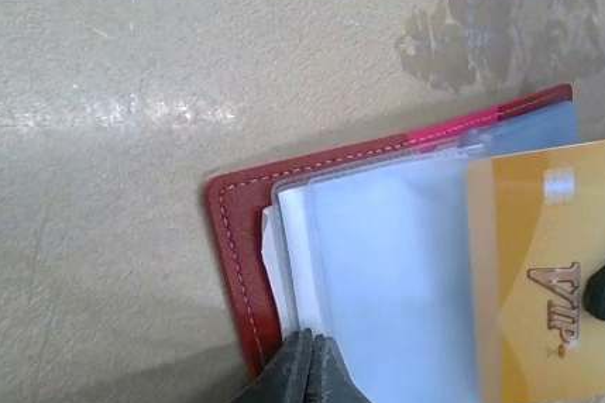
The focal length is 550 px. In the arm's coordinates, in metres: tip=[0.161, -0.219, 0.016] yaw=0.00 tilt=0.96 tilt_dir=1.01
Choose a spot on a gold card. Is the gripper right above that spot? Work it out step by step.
Gold card: pixel (556, 212)
Spot straight below the gripper: (298, 341)
Offset right in the picture ≈ 0.064 m
Offset up in the picture ≈ 0.037 m
Picture right, in the arm's axes = (cos(yaw), sin(yaw)) = (cos(0.00), sin(0.00)) = (1.000, 0.000)
Picture up, in the arm's axes = (-sin(yaw), cos(yaw)) = (0.000, 1.000)
Move = offset right × picture right + offset up × picture up = 0.064 × (1.000, 0.000) + 0.037 × (0.000, 1.000) = (0.064, 0.037) m
New position = tip + move = (0.161, -0.219) + (0.064, 0.037) = (0.225, -0.182) m
Length of the move = √(0.064² + 0.037²) = 0.074 m
Lined up (within 0.02 m)? 0.074 ≥ 0.02, so no
